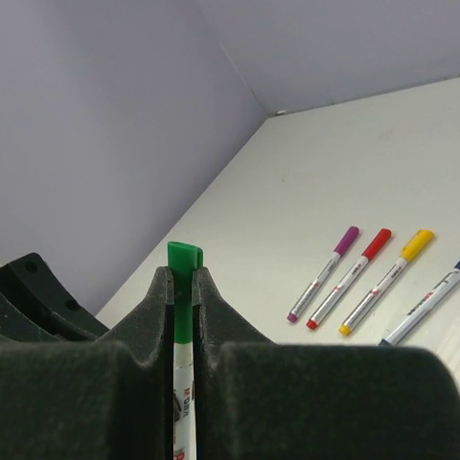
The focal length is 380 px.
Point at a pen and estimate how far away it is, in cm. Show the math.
Location: (423, 237)
Opposite edges: (341, 332), (428, 230)
Apparent span = √((428 − 341)² + (332 − 230)²) = 134 px
Actual span ≈ 14.1 cm
Depth = focal length × actual span / apparent span = 380 × 14.1 / 134 = 40.0 cm
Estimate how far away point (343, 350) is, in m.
0.03
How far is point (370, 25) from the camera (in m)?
0.61
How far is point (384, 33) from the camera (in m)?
0.61
